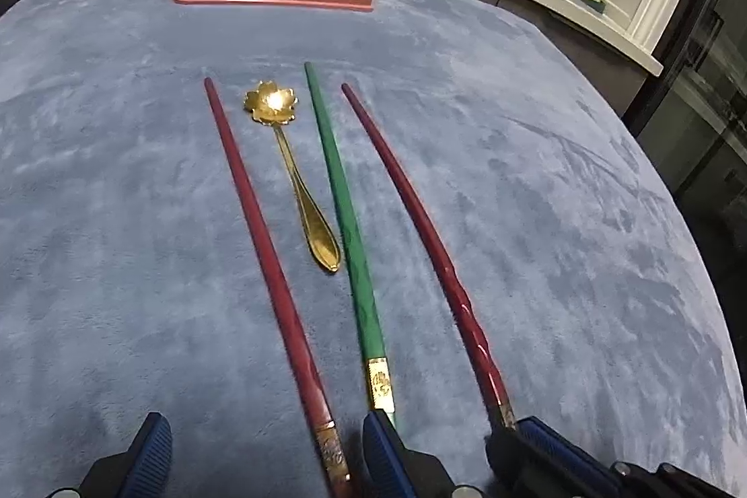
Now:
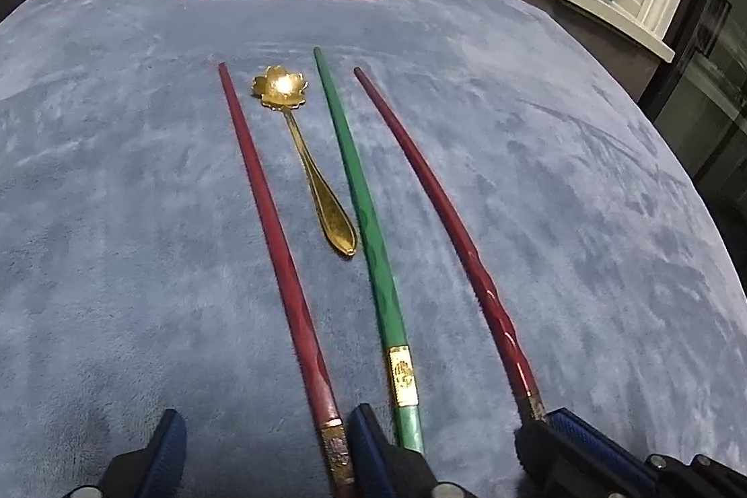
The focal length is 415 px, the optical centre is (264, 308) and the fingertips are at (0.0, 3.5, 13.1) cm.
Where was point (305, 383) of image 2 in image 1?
[299, 389]
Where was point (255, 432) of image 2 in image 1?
[243, 434]
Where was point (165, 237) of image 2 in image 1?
[160, 248]
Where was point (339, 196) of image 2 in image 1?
[325, 213]
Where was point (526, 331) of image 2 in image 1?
[499, 343]
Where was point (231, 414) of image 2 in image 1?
[222, 418]
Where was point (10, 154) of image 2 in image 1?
[8, 160]
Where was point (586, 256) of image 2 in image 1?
[560, 271]
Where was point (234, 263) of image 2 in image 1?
[226, 275]
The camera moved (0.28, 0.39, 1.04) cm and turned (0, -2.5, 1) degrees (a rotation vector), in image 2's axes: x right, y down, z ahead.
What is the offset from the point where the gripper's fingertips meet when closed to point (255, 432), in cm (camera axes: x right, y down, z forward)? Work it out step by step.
In image 1: (243, 434)
Lens distortion: small
Without the rotation = (243, 434) rotated by (0, 2.5, -1) degrees = (263, 434)
Parallax in x = 263 - 255 = 8 px, too small to triangulate
Estimated depth ~ 12.1 cm
Right of the camera = (x - centre x) * depth / focal length = (255 - 264) * 12.1 / 415 = -0.3 cm
Down from the camera = (y - centre y) * depth / focal length = (432 - 308) * 12.1 / 415 = 3.6 cm
From the fingertips = (right, down, depth) - fingertips = (-0.3, 3.6, 12.1) - (0.0, 3.5, 13.1) = (-0.3, 0.1, -1.0) cm
If I closed now, would that point be between the fingertips? yes
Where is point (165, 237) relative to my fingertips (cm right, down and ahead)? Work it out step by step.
In image 1: (160, 248)
Lens distortion: small
Without the rotation = (160, 248) rotated by (0, 2.5, -1) degrees = (178, 250)
Parallax in x = 178 - 165 = 13 px
Pixels from centre = 178 - 264 = -86 px
Depth = (focal length * move right - pixels from centre * move ahead) / parallax = (415 * 0.28 - (-86) * 1.04) / 13 = (116.2 - (-89.44)) / 13 = 205.64 / 13 = 15.8 cm
Right of the camera ~ -3.9 cm
Down from the camera ~ -2.8 cm
From the fingertips = (right, down, depth) - fingertips = (-3.9, -2.8, 15.8) - (0.0, 3.5, 13.1) = (-3.9, -6.3, 2.7) cm
If I closed now, would that point be between the fingertips? no
